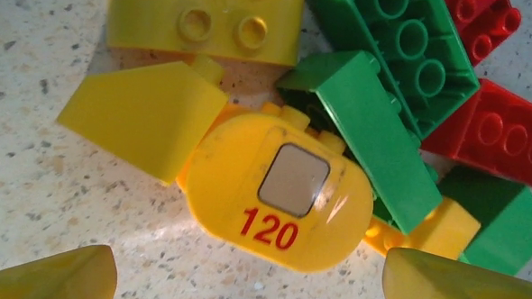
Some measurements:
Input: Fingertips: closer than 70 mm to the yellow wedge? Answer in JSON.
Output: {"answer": true}
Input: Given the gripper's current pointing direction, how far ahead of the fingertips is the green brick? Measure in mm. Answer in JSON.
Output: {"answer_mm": 29}
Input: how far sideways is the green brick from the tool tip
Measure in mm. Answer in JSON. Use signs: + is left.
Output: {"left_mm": -37}
